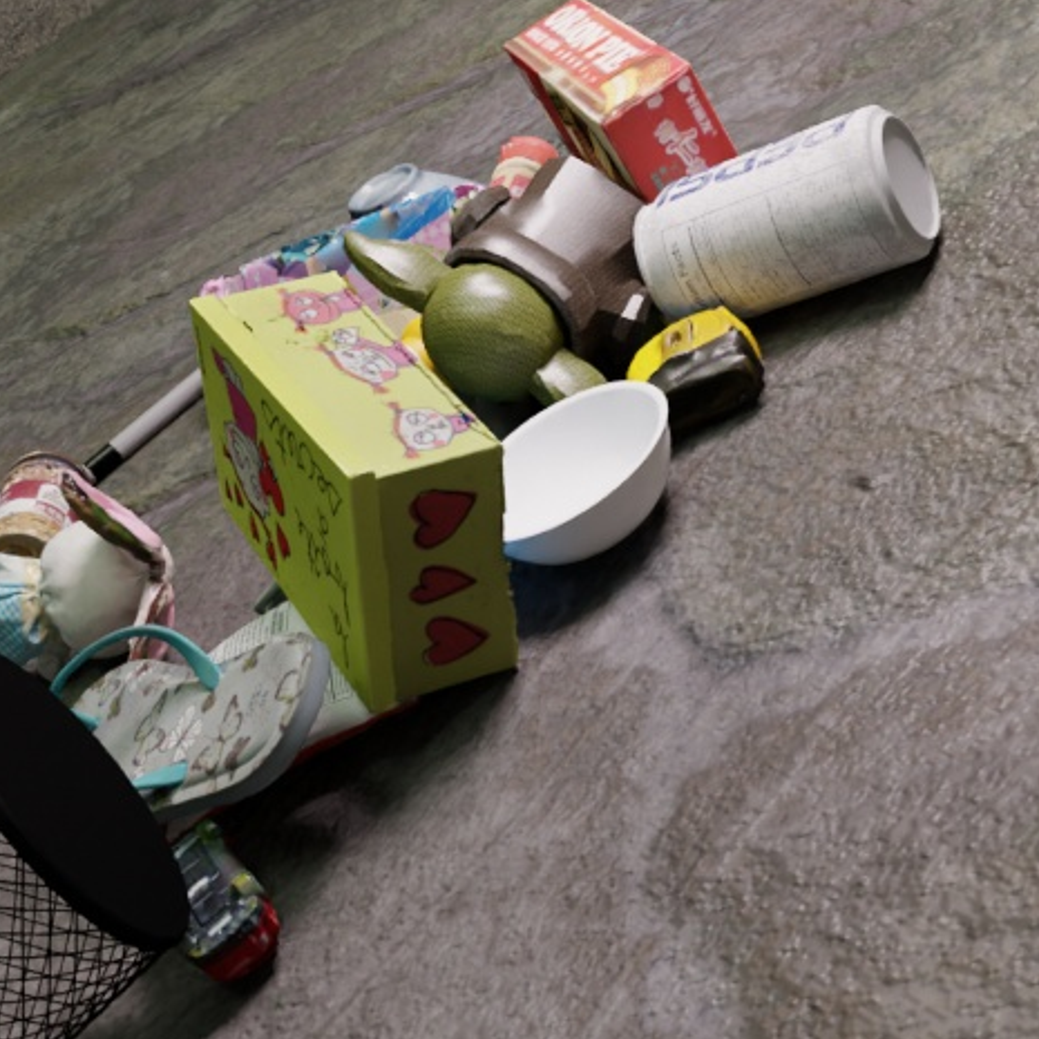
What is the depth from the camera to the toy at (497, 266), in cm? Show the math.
Edge pixels: (386, 295), (643, 201)
Physical size parallel to the image plane ≈ 14.2 cm
Apparent size = √((643 - 386)² + (295 - 201)²) = 274 px
Focal length ≈ 2050 px
Depth = focal length · physical size / apparent size = 2050 · 14.2 / 274 = 106.2 cm
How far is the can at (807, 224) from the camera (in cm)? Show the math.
Edge pixels: (641, 276), (930, 168)
Physical size parallel to the image plane ≈ 15.3 cm
Apparent size = √((930 - 641)² + (276 - 168)²) = 309 px
Depth = focal length · physical size / apparent size = 2050 · 15.3 / 309 = 101.5 cm
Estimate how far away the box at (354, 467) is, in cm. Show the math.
Edge pixels: (323, 275), (404, 706)
Physical size parallel to the image plane ≈ 20.2 cm
Apparent size = √((404 - 323)² + (706 - 275)²) = 439 px
Depth = focal length · physical size / apparent size = 2050 · 20.2 / 439 = 94.3 cm
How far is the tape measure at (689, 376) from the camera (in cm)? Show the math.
Edge pixels: (626, 379), (744, 322)
Physical size parallel to the image plane ≈ 6.4 cm
Apparent size = √((744 - 626)² + (379 - 322)²) = 131 px
Depth = focal length · physical size / apparent size = 2050 · 6.4 / 131 = 100.2 cm
